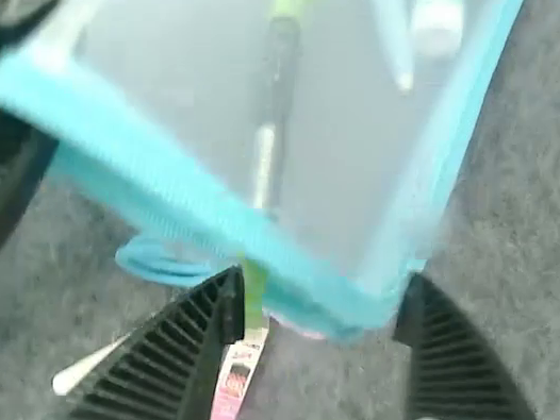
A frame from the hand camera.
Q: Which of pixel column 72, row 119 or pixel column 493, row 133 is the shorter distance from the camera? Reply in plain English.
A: That's pixel column 72, row 119.
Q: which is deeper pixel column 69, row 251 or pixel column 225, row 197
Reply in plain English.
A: That would be pixel column 69, row 251.
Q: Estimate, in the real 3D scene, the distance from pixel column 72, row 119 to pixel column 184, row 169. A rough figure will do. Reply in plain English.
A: The distance is about 0.03 m.
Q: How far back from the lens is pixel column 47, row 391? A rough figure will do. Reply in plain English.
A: About 0.26 m from the camera.
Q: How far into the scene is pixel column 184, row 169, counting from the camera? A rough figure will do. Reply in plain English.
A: The camera is 0.12 m from pixel column 184, row 169.
